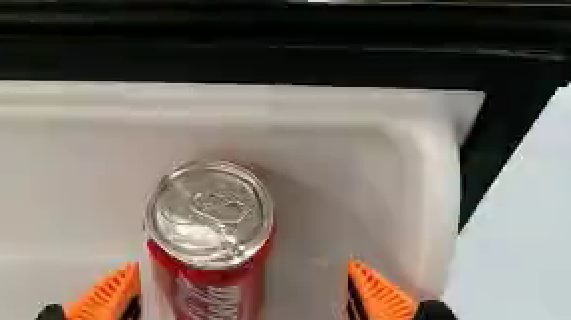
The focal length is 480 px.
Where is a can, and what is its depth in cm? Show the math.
Position in the image: (209, 213)
Edge pixels: (152, 254), (267, 254)
Span in pixels = 267 - 152 = 115 px
Physical span: about 4.6 cm
Distance = focal length * physical span / span in pixels = 480 * 4.6 / 115 = 19.2 cm
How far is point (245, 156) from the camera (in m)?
0.214
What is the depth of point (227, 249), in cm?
18.3
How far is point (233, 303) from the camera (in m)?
0.205
